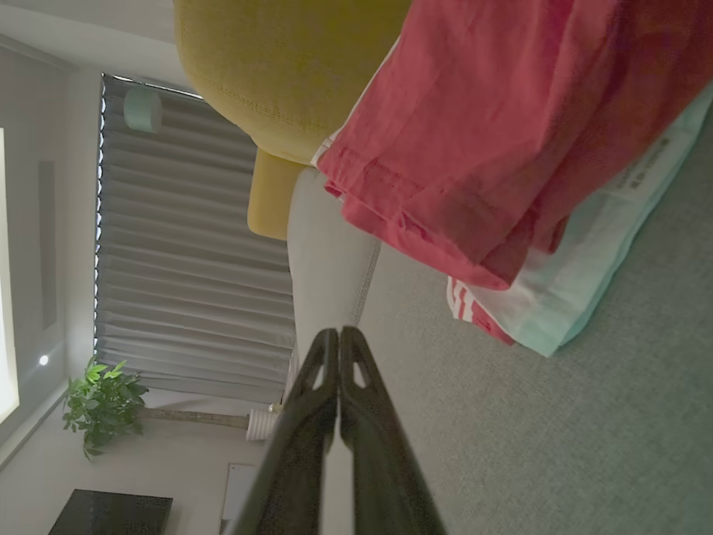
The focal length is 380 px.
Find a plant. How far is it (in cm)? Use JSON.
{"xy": [105, 403], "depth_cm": 331.9}
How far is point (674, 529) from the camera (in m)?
0.108
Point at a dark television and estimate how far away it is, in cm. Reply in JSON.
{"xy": [108, 525], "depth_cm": 260.0}
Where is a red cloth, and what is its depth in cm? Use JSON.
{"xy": [529, 90], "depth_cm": 12.9}
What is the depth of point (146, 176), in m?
3.548
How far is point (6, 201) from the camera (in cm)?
272.8
